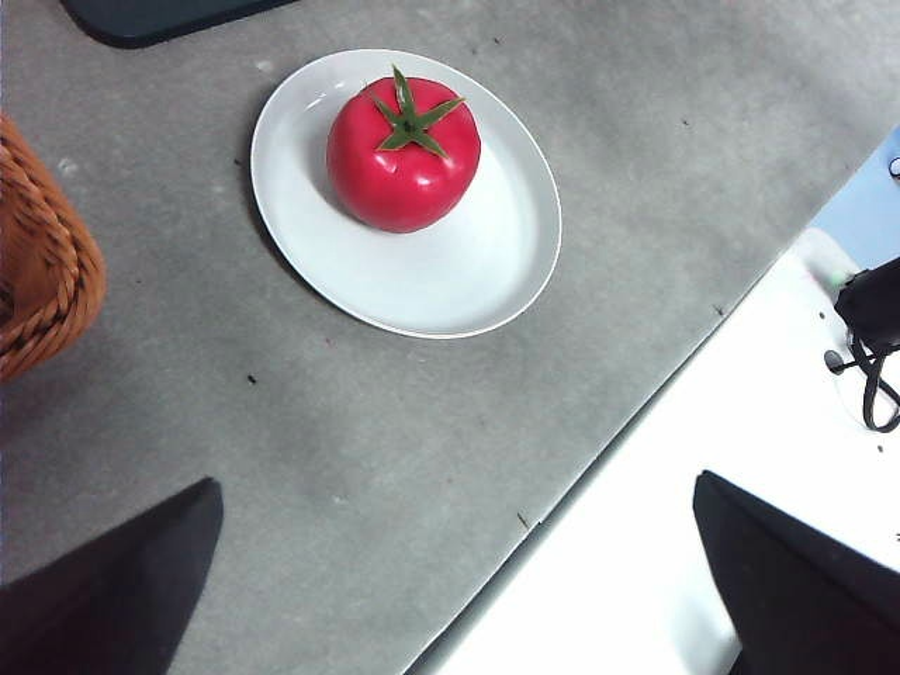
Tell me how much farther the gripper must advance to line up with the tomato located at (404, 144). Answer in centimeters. 23.1
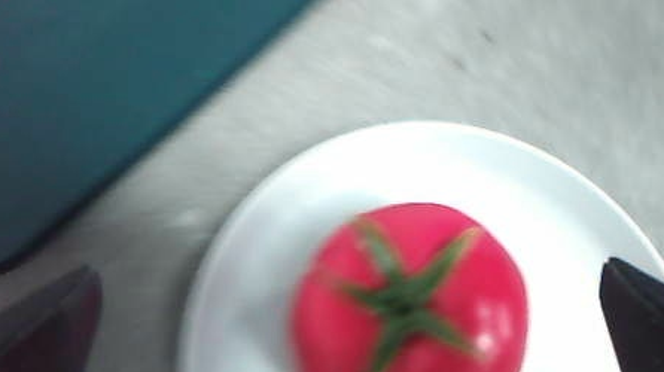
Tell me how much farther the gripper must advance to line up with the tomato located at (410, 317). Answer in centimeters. 6.5
